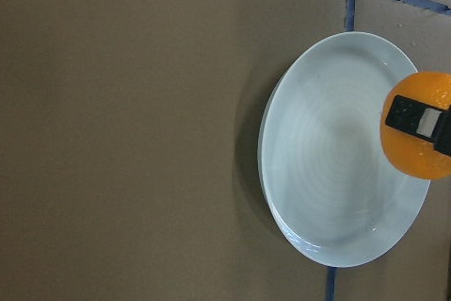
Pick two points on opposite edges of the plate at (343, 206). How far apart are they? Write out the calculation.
True size ~ 18.6 cm
Edges: (328, 38), (354, 265)
Size in pixels = sqrt((354 - 328)**2 + (265 - 38)**2) = 228 px
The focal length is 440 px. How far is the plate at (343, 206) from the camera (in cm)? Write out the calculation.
Distance = focal length * true size / size in pixels = 440 * 18.6 / 228 = 35.9 cm
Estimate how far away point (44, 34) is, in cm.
24.6
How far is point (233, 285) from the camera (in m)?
0.316
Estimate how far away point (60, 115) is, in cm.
25.2
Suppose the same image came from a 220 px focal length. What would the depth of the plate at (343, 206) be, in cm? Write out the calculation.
Distance = focal length * true size / size in pixels = 220 * 18.6 / 228 = 17.9 cm
